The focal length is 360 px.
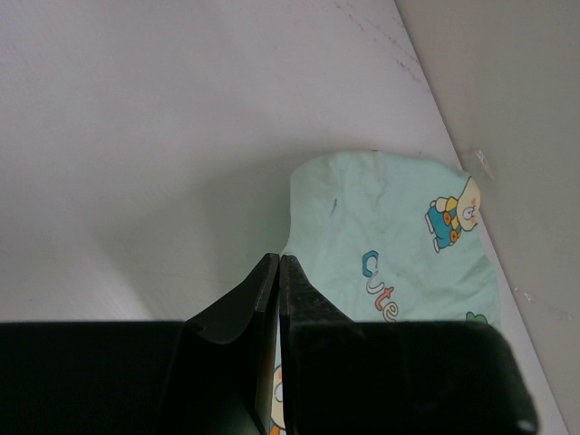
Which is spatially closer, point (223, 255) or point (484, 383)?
point (484, 383)

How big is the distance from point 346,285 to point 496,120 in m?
0.252

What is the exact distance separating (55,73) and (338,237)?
231 millimetres

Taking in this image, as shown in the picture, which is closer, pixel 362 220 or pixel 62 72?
pixel 62 72

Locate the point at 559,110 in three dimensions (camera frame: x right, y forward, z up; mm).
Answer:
(260, 342, 110)

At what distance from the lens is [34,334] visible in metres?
0.033

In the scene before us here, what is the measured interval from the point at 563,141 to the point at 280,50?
29.7 cm

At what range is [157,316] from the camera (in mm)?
236

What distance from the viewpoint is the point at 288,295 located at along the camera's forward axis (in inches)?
3.79

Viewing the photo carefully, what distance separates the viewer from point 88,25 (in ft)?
0.717

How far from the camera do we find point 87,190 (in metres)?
0.216

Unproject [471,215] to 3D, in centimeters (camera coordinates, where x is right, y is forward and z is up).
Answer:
(21.2, 41.7, 0.9)

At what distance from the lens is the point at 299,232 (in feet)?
0.923

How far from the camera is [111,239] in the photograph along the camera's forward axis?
22.2 cm

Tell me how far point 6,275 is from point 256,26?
0.806 feet

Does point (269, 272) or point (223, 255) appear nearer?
point (269, 272)

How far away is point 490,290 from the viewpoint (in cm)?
44.0

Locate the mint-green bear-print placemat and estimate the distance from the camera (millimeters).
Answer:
(390,244), 349 millimeters
